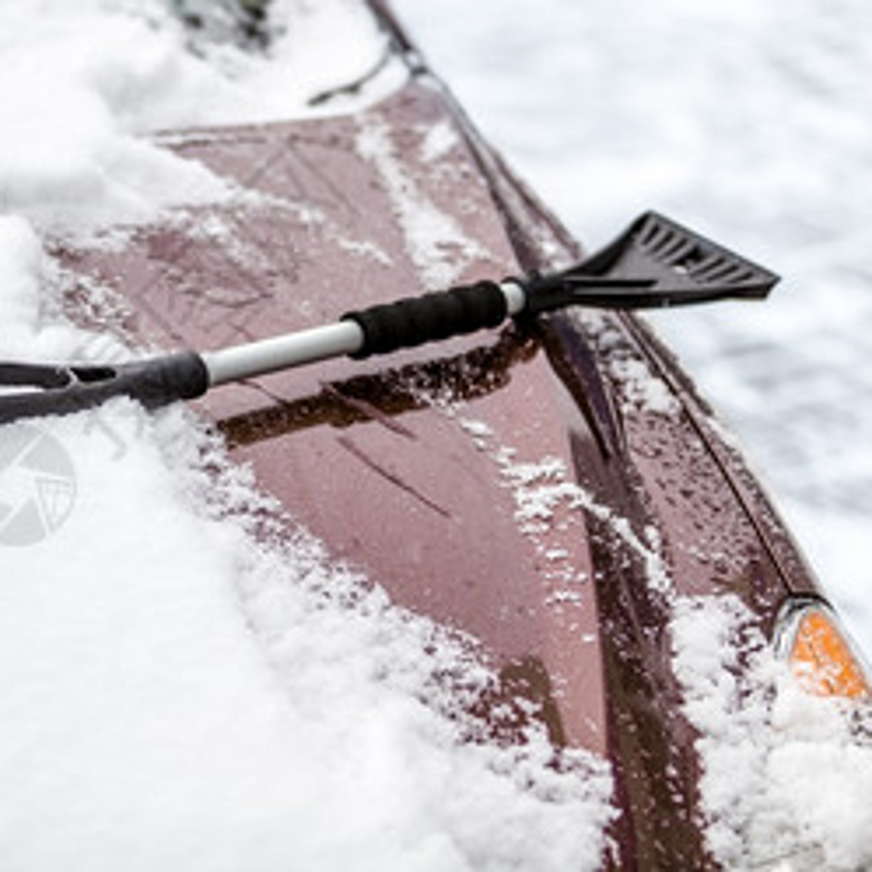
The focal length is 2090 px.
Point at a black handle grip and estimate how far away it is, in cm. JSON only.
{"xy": [428, 316], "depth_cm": 120.3}
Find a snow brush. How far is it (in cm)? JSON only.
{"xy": [26, 393], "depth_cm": 109.1}
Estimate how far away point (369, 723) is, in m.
0.99
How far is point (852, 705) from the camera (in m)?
1.07
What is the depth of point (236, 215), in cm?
130.3
